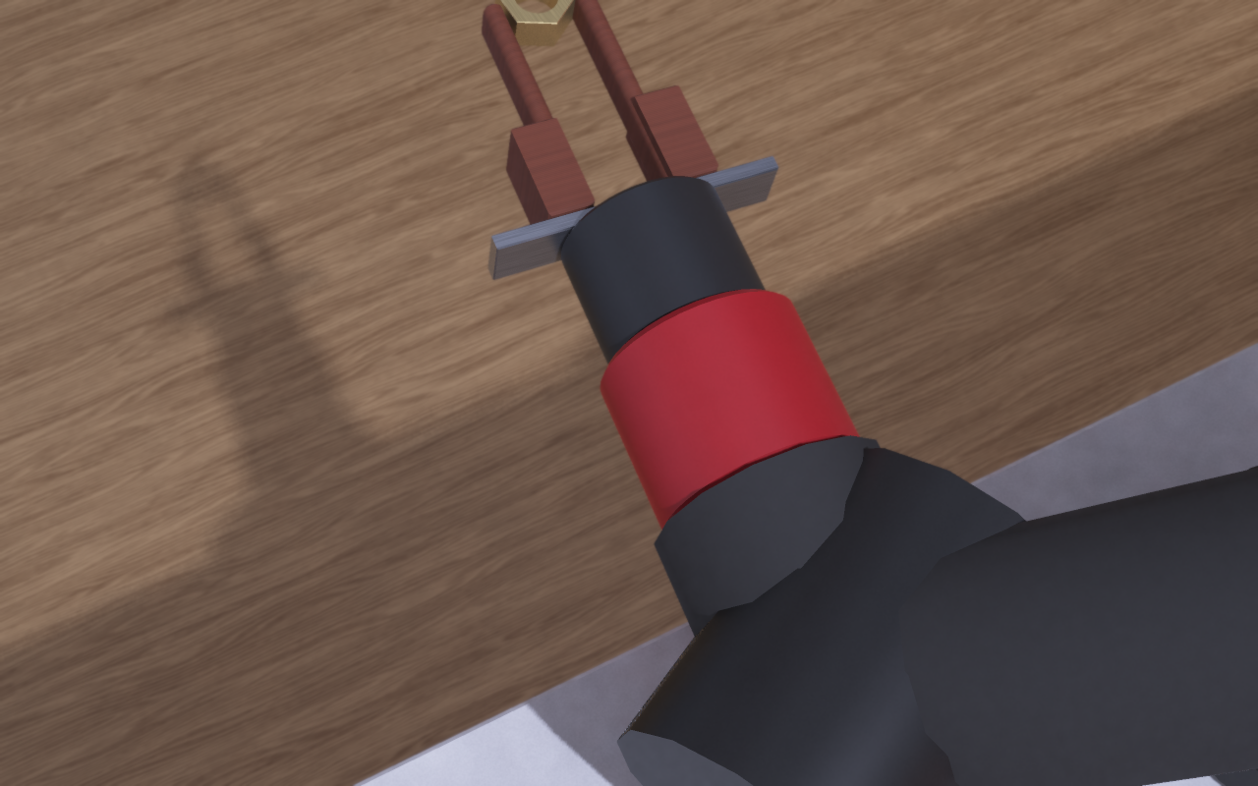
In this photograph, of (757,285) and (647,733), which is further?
(757,285)

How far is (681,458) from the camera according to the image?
54.4 cm

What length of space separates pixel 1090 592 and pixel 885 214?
136.4cm

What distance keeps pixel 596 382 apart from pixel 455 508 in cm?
19.0

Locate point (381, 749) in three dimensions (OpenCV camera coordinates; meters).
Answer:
(-0.220, 0.317, 1.539)

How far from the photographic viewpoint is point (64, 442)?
1.684 metres

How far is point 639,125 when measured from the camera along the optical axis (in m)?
0.617

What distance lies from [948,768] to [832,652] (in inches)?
1.81

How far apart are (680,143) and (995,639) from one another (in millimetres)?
220

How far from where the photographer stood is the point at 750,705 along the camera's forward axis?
0.490 meters

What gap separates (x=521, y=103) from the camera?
0.620 meters

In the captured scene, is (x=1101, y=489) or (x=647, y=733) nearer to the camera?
(x=647, y=733)

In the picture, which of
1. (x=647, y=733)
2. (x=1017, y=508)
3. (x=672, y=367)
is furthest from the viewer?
(x=1017, y=508)

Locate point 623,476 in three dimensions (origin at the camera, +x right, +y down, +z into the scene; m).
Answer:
(-0.005, 0.080, 1.663)

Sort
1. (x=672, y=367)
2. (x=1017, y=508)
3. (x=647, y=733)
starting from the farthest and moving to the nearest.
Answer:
(x=1017, y=508) → (x=672, y=367) → (x=647, y=733)

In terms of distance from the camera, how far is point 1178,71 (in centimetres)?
188.8

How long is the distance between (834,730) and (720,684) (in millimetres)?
36

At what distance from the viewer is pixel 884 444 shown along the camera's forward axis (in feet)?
5.503

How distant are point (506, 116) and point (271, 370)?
15.12 inches

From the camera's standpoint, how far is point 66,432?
168.9cm

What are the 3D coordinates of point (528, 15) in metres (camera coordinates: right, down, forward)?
(-0.037, -0.138, 0.632)

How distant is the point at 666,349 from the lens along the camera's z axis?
55.2cm
